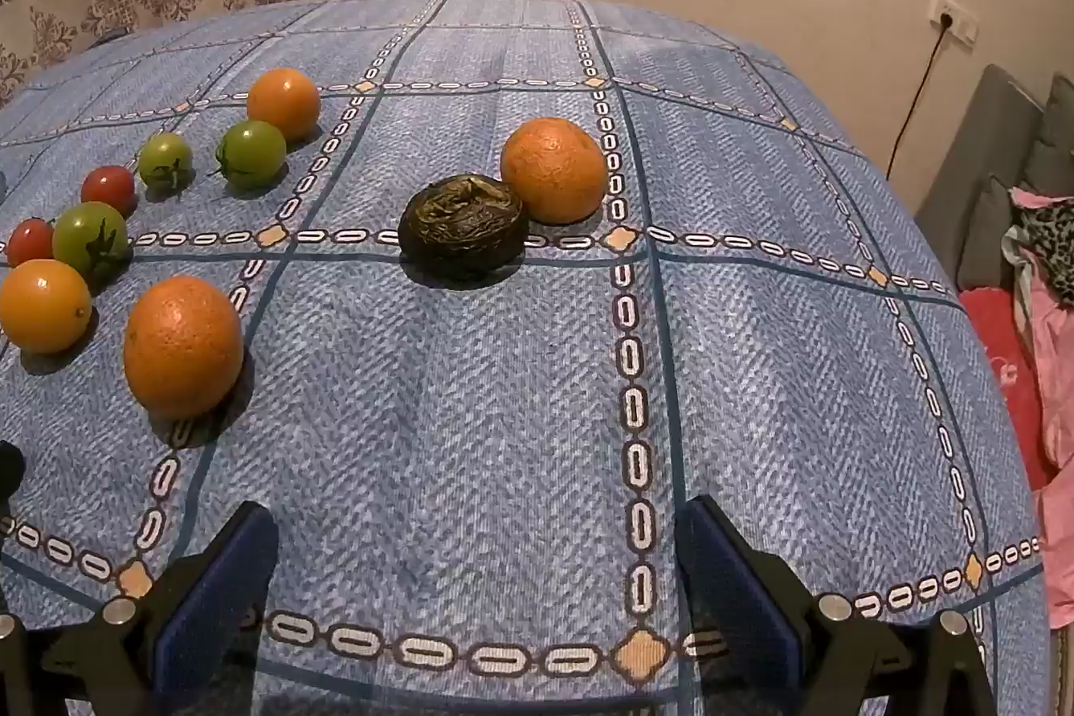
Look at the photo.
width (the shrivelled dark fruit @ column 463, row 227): 0.04m.
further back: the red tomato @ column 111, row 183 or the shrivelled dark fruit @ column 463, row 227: The red tomato.
